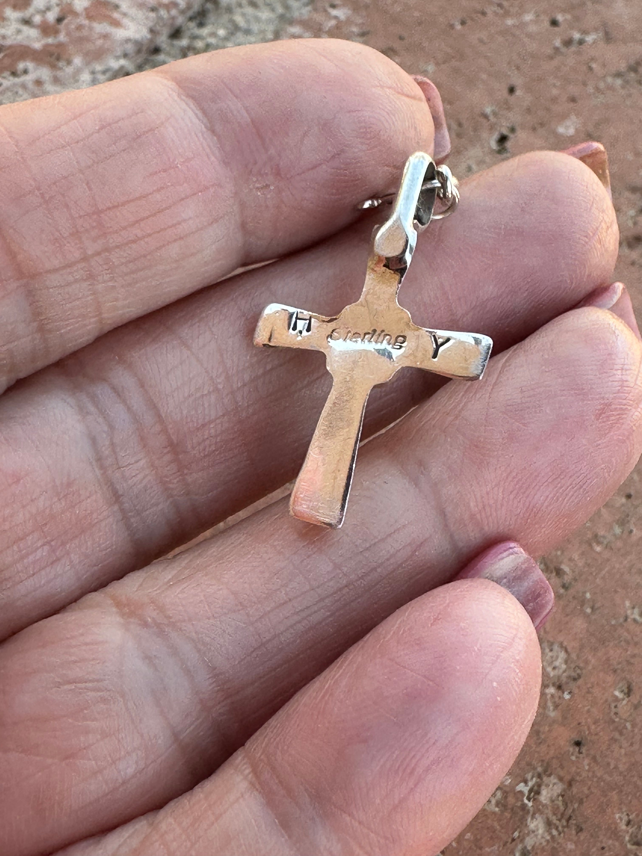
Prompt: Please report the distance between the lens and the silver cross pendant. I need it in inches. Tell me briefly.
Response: Somewhere near 5 in.

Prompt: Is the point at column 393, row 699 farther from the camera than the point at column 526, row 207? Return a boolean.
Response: false

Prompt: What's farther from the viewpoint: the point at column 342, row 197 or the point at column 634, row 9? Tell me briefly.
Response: The point at column 634, row 9.

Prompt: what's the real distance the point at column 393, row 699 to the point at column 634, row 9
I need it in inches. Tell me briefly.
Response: roughly 4 in

